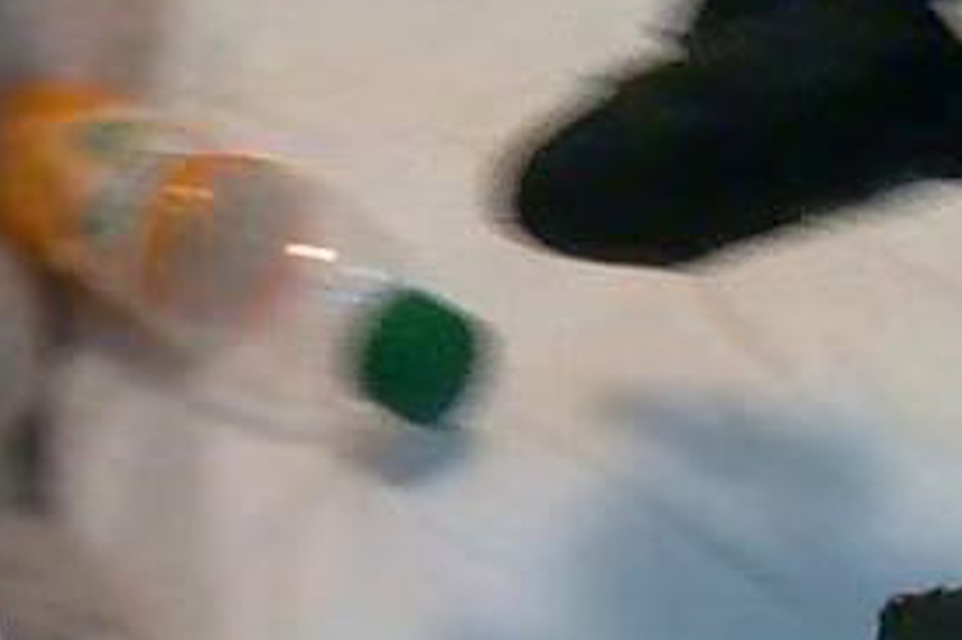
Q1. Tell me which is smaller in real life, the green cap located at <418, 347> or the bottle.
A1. The green cap.

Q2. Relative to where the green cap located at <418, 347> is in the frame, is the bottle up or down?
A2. Up.

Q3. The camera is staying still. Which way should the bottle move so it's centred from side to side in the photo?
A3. Right.

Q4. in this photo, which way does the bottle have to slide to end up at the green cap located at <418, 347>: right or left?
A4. Right.

